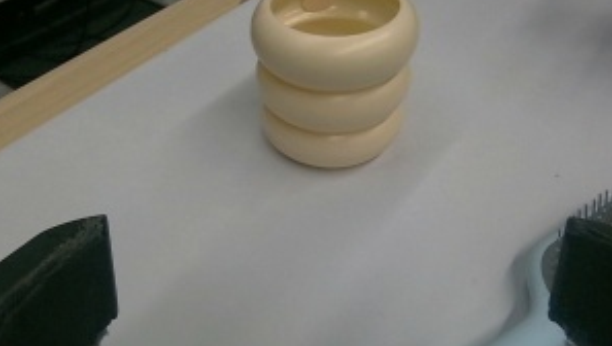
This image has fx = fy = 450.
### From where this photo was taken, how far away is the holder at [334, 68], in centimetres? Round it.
25 centimetres from the camera.

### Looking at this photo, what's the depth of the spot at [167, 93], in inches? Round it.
Depth: 15 inches.

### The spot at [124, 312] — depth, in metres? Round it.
0.25 metres from the camera.

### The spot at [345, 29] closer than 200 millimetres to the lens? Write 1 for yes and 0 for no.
0

